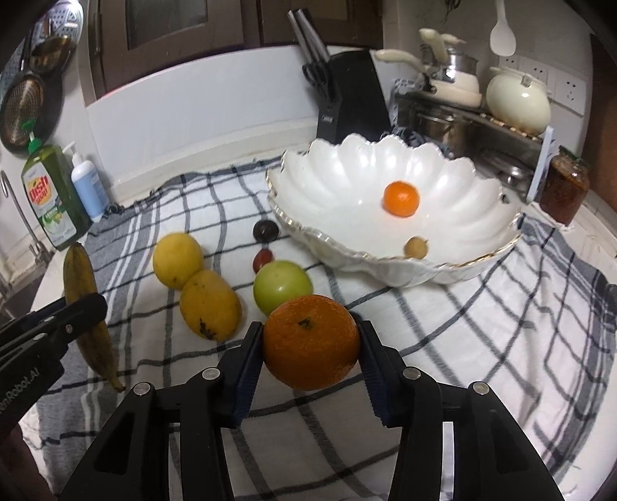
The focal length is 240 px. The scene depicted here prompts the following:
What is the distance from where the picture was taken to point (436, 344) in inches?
6.53

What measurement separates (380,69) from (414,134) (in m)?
0.192

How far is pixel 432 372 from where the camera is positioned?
149mm

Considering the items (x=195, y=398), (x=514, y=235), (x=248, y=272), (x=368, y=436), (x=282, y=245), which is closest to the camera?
(x=195, y=398)

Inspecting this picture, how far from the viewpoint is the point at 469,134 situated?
425 mm

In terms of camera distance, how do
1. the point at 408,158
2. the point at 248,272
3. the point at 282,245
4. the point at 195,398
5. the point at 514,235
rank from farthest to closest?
the point at 408,158 > the point at 282,245 > the point at 248,272 > the point at 514,235 > the point at 195,398

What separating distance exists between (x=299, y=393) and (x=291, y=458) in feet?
0.160

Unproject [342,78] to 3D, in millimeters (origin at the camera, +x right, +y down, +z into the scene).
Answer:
(63, -332, 380)

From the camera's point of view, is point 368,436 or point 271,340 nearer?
point 271,340

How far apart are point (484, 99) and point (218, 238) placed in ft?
2.119

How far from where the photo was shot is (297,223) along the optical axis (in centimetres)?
19.0

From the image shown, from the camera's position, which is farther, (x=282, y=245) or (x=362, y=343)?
(x=282, y=245)

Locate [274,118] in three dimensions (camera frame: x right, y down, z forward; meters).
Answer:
(-0.078, -0.305, 0.500)

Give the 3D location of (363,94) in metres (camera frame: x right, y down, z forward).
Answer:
(0.112, -0.321, 0.418)

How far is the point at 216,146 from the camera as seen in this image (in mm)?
471

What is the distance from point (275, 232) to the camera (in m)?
0.269

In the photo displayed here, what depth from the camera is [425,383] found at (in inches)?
2.52

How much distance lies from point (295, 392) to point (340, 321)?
0.086m

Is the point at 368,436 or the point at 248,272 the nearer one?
the point at 368,436

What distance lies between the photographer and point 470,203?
26.7cm

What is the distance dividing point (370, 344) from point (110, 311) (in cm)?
28.1

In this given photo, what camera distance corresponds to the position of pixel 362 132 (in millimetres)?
476

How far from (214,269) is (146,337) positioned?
0.337 ft
